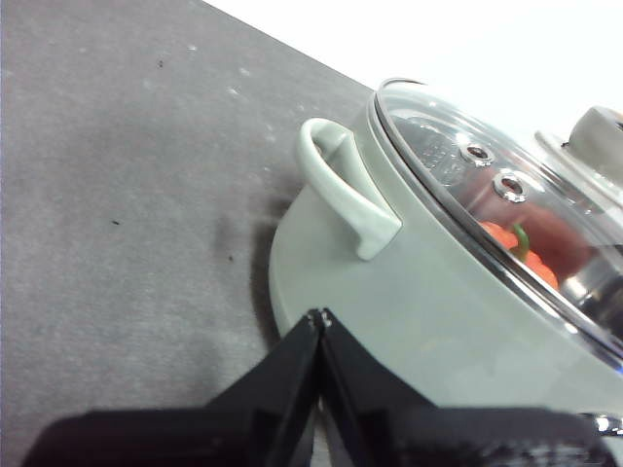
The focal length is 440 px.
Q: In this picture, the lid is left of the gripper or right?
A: Right.
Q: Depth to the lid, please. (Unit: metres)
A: 0.273 meters.
